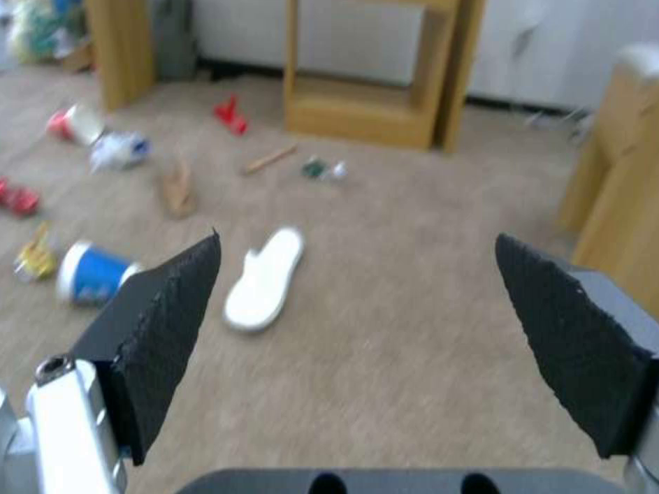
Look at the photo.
Of pixel (50, 26) and pixel (110, 103), the camera is farther from pixel (50, 26).
In the real scene, pixel (50, 26) and pixel (372, 331) are separated by 1862 millimetres, point to point.
Measured from the camera, pixel (641, 90) is 660 millimetres away.
Between pixel (399, 170) and pixel (372, 331), the nearer to the camera turns out to be pixel (372, 331).
